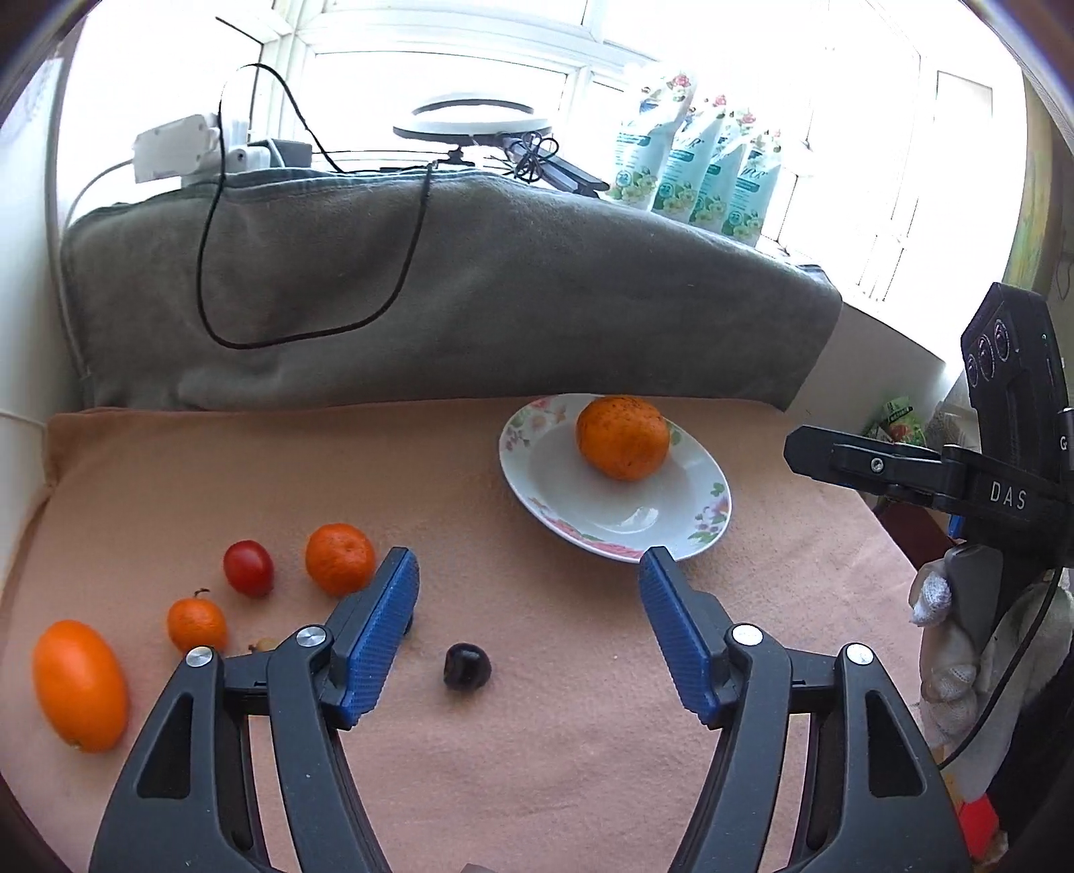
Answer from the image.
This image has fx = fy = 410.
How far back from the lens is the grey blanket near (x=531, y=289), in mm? 285 millimetres
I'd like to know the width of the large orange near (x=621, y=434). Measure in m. 0.070 metres
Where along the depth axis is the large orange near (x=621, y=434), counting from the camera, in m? 0.283 metres
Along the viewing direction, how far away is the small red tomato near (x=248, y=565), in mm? 183 millimetres
